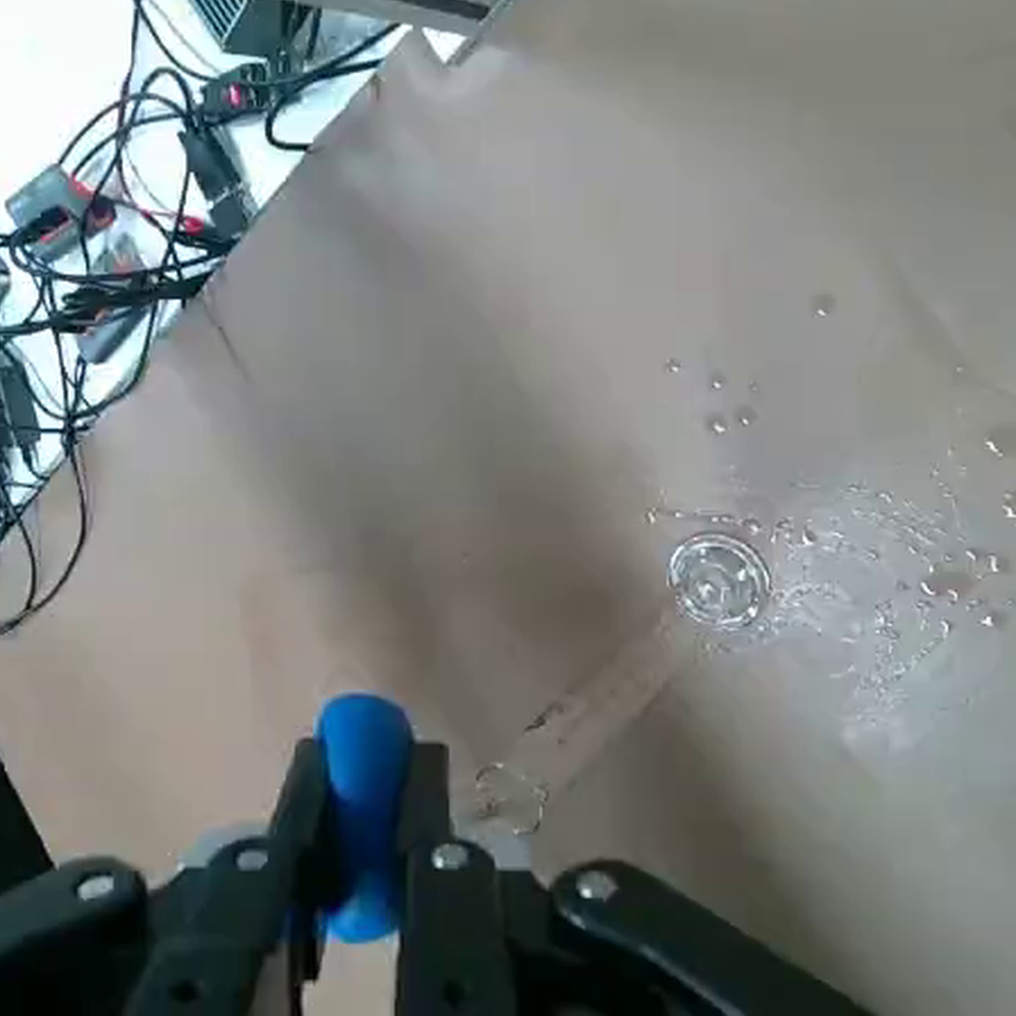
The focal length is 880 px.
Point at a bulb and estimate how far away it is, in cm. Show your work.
Pixel: (359, 799)
Opposite edges: (363, 695), (363, 942)
Size in pixels = 942 − 695 = 247 px
Physical size ≈ 3.7 cm
Distance = focal length × physical size / size in pixels = 880 × 3.7 / 247 = 13.2 cm
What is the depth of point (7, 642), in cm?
112.2
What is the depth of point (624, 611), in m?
0.56
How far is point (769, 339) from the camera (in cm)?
46.4
